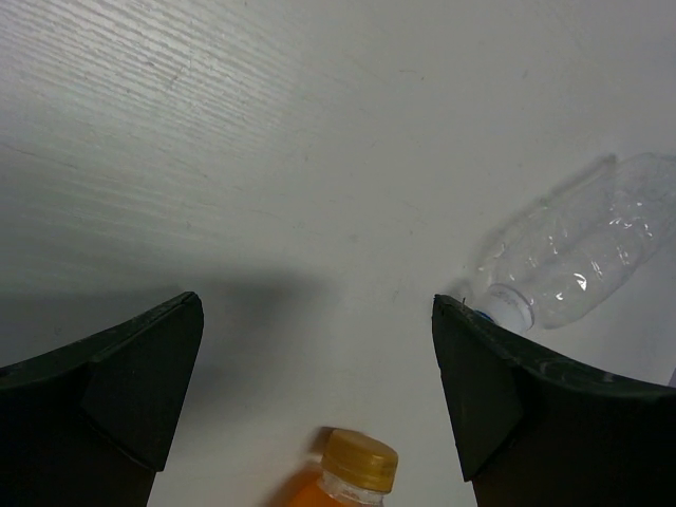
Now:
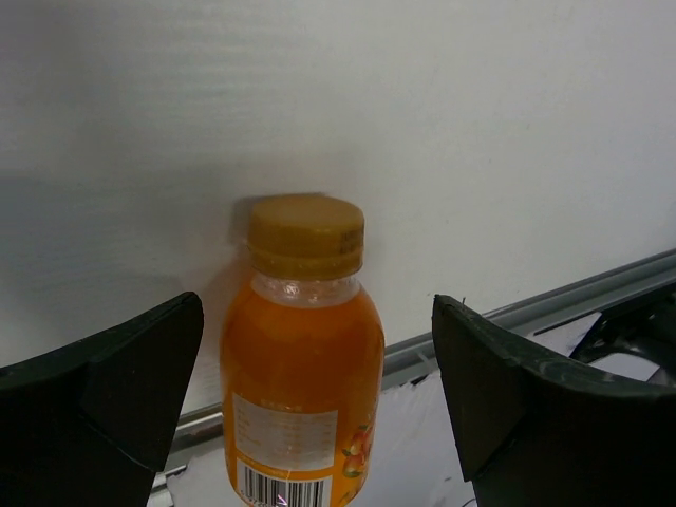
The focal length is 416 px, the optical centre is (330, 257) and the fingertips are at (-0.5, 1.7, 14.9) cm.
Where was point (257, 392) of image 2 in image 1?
out of view
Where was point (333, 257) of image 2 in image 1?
[375, 476]
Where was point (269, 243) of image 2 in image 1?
[340, 453]
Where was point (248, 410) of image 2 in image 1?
out of view
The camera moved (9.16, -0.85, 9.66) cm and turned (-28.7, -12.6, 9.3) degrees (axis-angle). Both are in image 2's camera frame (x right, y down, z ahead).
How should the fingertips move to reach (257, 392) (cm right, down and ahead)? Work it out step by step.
Match in image 1: out of view, so can't triangulate
Depth ≈ 13.8 cm
Right of the camera = (x - centre x) * depth / focal length = (257 - 330) * 13.8 / 416 = -2.4 cm
Down from the camera = (y - centre y) * depth / focal length = (392 - 257) * 13.8 / 416 = 4.5 cm
Offset = (right, down, depth) - fingertips = (-2.4, 4.5, 13.8) - (-0.5, 1.7, 14.9) = (-1.9, 2.8, -1.1) cm
Would the fingertips close on that exact spot? maybe
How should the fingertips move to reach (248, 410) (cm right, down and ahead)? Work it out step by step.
Match in image 1: out of view, so can't triangulate
Depth ≈ 14.3 cm
Right of the camera = (x - centre x) * depth / focal length = (248 - 330) * 14.3 / 416 = -2.8 cm
Down from the camera = (y - centre y) * depth / focal length = (410 - 257) * 14.3 / 416 = 5.3 cm
Offset = (right, down, depth) - fingertips = (-2.8, 5.3, 14.3) - (-0.5, 1.7, 14.9) = (-2.3, 3.6, -0.6) cm
Would the fingertips close on that exact spot? maybe
